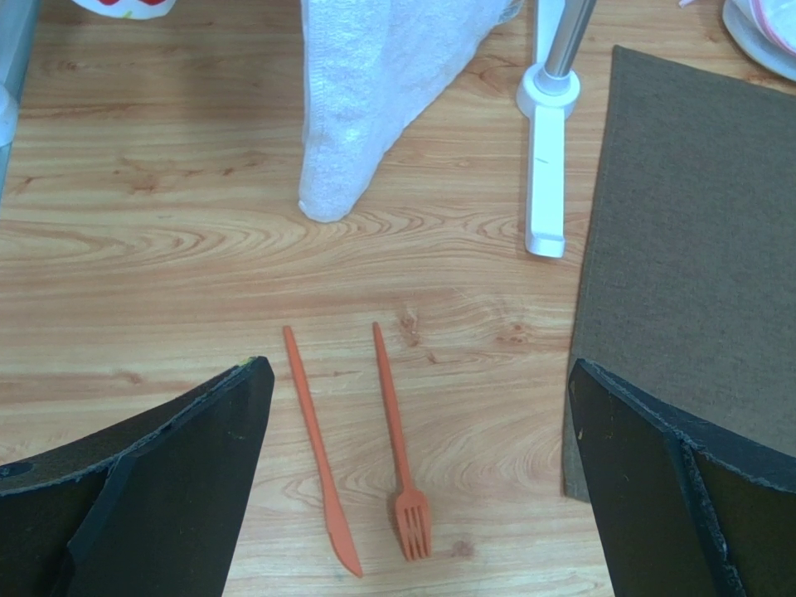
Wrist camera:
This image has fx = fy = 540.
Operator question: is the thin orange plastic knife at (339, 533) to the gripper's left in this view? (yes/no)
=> yes
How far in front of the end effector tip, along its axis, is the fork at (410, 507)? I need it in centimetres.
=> 5.1 centimeters
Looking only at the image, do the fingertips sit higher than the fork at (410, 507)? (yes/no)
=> yes
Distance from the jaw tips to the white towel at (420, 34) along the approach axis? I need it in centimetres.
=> 30.8 centimeters
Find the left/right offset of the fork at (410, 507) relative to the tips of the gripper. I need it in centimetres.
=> left: 0.9 centimeters
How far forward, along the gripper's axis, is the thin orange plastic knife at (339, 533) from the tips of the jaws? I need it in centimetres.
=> 3.6 centimeters
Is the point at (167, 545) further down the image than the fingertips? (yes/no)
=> yes
